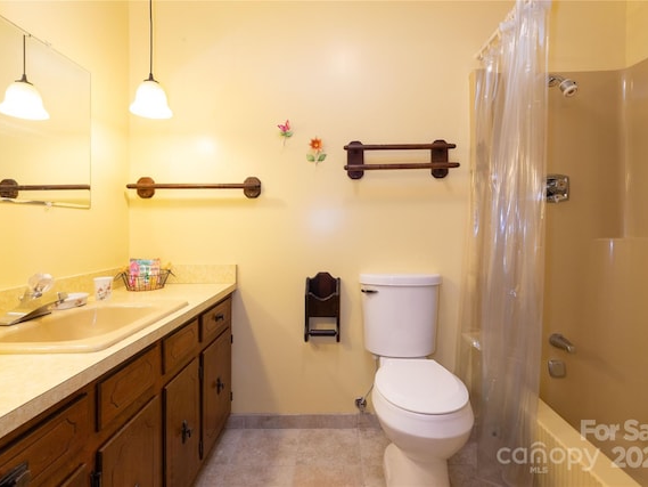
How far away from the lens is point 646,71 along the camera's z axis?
1398 millimetres

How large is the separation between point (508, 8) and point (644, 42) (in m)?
0.69

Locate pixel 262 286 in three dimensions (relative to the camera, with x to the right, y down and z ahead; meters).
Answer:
(-0.35, 0.25, 1.69)

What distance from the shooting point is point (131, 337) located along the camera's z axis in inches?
33.7

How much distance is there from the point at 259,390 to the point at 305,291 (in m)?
0.64

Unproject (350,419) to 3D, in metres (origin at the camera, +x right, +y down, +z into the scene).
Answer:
(0.15, 1.00, 1.67)

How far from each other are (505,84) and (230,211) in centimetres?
149

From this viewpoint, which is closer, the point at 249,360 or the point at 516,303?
the point at 516,303

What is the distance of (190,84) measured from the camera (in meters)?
1.68

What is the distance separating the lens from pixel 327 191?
165cm

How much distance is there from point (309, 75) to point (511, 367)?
1766 millimetres

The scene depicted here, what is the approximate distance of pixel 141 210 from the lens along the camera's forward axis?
5.62 feet

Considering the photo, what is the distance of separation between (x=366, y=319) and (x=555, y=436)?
85cm

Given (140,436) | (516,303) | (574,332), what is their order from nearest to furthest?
(140,436) < (516,303) < (574,332)

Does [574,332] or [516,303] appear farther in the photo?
[574,332]

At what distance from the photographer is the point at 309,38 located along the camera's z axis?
1.65 meters

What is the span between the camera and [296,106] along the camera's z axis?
1.66 m

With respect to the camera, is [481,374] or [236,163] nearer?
[481,374]

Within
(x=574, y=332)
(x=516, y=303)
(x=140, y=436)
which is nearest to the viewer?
(x=140, y=436)

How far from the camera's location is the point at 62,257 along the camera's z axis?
1.29 metres

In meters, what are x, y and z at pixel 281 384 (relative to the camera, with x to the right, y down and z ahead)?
(-0.24, 0.81, 1.69)

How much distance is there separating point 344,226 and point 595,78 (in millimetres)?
1525

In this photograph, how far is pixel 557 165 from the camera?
150 cm
